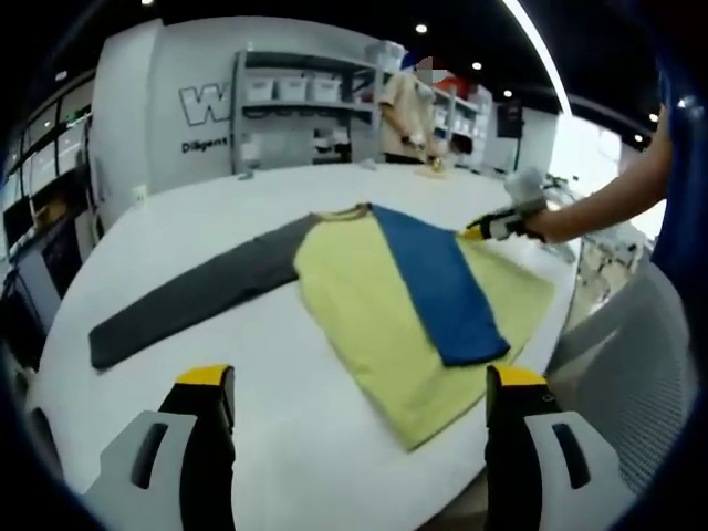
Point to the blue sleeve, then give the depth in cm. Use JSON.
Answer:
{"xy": [444, 277], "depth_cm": 31.8}

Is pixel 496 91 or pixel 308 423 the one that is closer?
pixel 308 423

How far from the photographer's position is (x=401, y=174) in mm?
1092

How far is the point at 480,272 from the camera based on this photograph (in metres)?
0.339

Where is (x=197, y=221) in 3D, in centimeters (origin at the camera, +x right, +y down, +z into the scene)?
(-37.8, -10.2, 44.8)

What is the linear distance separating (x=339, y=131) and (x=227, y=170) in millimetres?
1373

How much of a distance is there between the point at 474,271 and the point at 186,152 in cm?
276.9

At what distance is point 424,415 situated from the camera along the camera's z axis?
151 mm

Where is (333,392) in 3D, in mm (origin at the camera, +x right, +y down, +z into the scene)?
(-21, 102, 169)

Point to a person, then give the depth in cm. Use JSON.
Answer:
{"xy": [409, 111], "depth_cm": 138.8}

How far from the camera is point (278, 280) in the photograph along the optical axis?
286 mm

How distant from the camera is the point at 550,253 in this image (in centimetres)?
44.8

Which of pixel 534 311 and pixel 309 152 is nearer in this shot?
pixel 534 311

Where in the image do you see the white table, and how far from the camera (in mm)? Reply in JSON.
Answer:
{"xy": [278, 430], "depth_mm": 134}

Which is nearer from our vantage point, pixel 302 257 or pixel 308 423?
pixel 308 423

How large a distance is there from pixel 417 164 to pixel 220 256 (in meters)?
1.566

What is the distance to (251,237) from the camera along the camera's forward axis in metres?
0.391

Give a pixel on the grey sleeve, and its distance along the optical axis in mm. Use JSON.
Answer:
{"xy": [198, 299], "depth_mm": 240}

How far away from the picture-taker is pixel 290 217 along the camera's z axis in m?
0.482

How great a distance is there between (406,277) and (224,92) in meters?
2.779

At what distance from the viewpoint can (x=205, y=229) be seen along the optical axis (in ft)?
1.361
